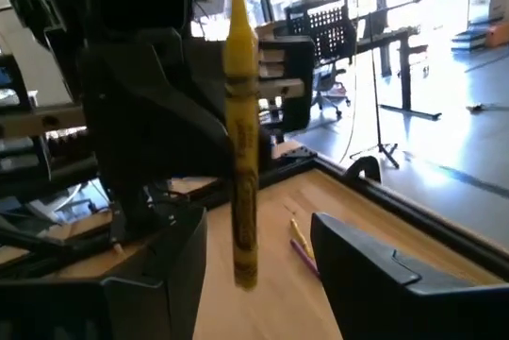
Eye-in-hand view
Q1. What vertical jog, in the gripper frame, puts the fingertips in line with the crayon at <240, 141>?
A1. Estimate: 33 mm up.

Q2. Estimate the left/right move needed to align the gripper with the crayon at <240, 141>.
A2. 10 mm left, approximately.

